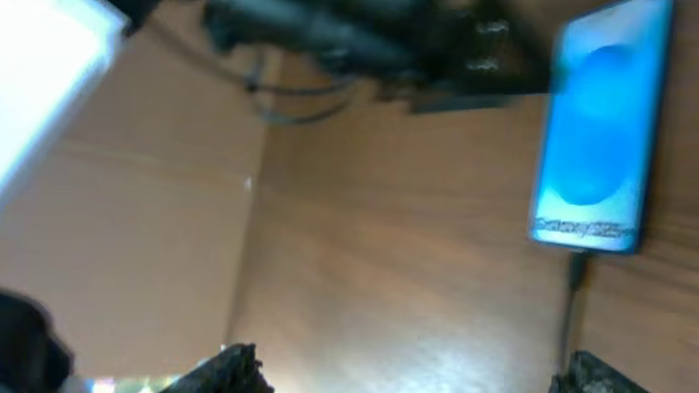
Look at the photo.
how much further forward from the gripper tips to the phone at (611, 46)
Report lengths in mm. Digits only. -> 225
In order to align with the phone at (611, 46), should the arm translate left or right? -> right
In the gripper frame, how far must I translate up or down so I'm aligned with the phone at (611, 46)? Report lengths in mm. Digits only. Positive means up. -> 49
